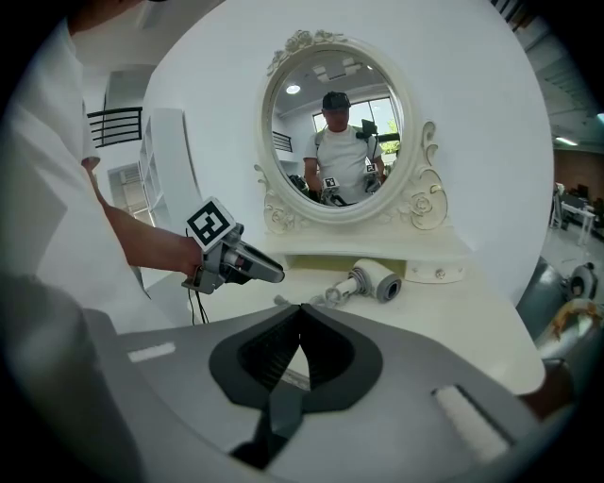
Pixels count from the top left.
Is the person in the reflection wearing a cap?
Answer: Yes, a dark cap.
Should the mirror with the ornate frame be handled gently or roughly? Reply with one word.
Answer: Gently
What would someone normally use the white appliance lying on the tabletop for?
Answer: Drying hair.
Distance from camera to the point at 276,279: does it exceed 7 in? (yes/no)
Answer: Yes
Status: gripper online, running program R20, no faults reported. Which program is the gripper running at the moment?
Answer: The gripper is running program R20.
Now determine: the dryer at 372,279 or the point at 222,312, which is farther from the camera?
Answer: The point at 222,312
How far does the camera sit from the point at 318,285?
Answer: 16.8 in
